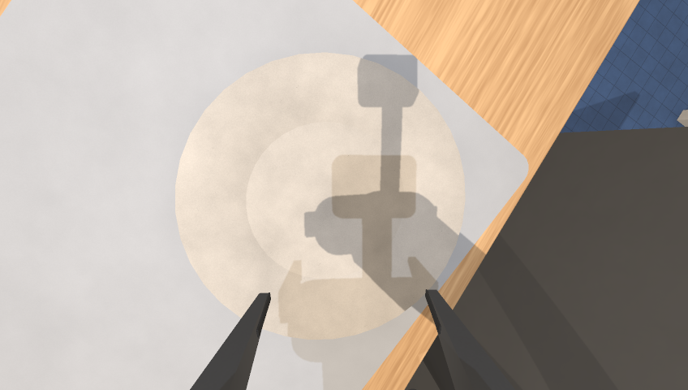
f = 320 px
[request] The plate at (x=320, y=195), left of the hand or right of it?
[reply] left
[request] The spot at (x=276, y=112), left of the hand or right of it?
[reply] left
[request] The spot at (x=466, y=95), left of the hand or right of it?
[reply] right
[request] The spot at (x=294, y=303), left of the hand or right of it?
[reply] left
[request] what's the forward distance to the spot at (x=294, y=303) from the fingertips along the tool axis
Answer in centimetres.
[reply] 8.7 cm
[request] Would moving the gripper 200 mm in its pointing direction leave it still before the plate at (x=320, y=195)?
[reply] no
